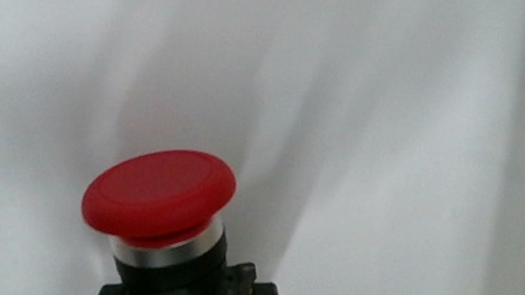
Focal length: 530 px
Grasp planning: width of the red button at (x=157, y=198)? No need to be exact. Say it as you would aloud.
thirty-seven millimetres

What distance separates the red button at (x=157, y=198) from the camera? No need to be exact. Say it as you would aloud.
one hundred thirty-one millimetres

